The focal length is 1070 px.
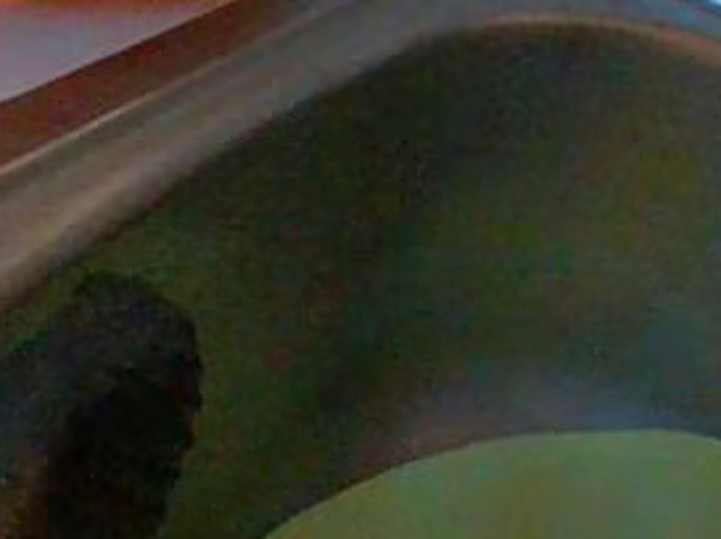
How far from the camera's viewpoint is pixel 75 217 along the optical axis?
199 mm

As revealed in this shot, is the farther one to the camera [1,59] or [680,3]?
[680,3]

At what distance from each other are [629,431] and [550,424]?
0.099 feet

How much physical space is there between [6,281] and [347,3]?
0.460 feet

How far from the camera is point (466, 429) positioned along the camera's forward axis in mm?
386

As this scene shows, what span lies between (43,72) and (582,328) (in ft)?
0.729

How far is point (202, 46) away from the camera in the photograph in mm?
251

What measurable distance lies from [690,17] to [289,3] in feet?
0.474

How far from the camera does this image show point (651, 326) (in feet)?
1.251

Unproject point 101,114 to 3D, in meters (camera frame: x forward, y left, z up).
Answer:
(0.222, 0.052, 0.031)

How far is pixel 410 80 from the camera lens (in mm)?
289

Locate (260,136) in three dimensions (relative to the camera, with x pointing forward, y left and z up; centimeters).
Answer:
(24.1, 2.2, 2.9)

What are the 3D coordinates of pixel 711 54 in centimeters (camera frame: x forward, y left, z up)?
(33.5, -11.5, 7.0)

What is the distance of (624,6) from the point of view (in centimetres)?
33.8

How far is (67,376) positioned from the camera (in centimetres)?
8.0

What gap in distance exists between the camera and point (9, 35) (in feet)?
0.792

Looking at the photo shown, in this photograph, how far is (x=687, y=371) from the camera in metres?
0.387

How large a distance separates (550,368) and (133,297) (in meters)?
0.315

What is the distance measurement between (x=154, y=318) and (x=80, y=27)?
0.175m
